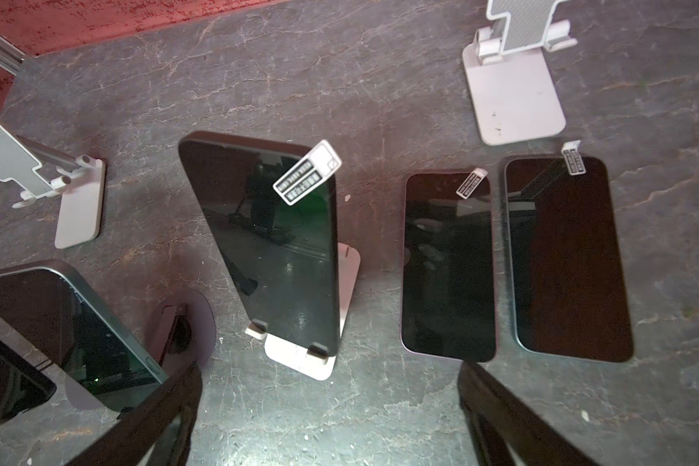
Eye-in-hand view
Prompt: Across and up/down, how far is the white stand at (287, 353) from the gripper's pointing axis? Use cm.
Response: 3.5 cm left, then 10.9 cm down.

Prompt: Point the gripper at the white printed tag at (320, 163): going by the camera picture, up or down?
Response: Up.

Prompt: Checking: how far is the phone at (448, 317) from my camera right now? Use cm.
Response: 21.1 cm.

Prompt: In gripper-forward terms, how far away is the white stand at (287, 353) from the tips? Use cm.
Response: 10.1 cm.

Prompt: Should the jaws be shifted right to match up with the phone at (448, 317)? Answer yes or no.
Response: Yes.

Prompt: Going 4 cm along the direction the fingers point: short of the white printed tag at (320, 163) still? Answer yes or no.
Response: No.

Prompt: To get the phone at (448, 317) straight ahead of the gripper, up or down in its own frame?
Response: Down.

